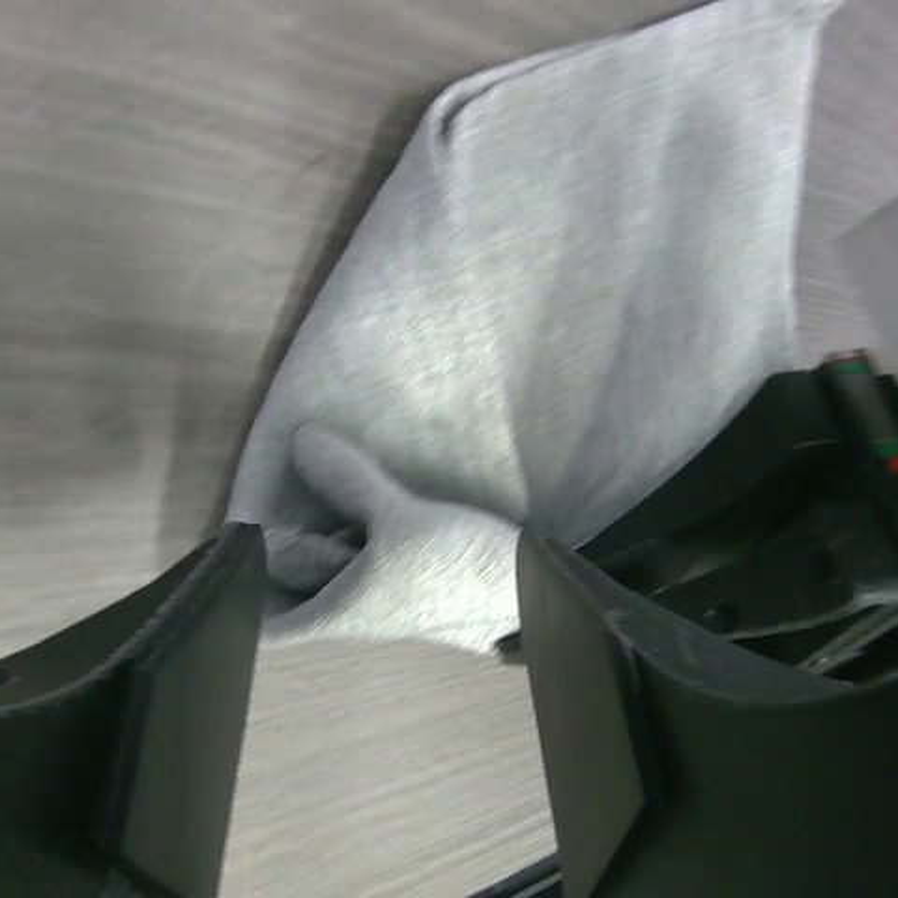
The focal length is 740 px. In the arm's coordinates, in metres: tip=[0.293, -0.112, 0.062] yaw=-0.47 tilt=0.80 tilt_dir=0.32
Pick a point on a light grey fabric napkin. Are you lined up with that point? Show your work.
Light grey fabric napkin: pixel (550, 307)
Where the gripper would land if it went straight down: (281, 474)
Gap right in the picture ≈ 0.095 m
Gap up in the picture ≈ 0.034 m
Picture right, in the arm's axes = (cos(yaw), sin(yaw)) = (cos(-0.47), sin(-0.47)) = (0.892, -0.453)
Picture up, in the arm's axes = (-sin(yaw), cos(yaw)) = (0.453, 0.892)
Move = gap right * picture right + gap up * picture up = 0.095 * (0.892, -0.453) + 0.034 * (0.453, 0.892) = (0.100, -0.013) m
Target = tip + move = (0.293, -0.112) + (0.100, -0.013) = (0.393, -0.125) m
Length of the move = sqrt(0.100^2 + (-0.013)^2) = 0.101 m
Lined up (within 0.02 m)? 0.101 >= 0.02, so no
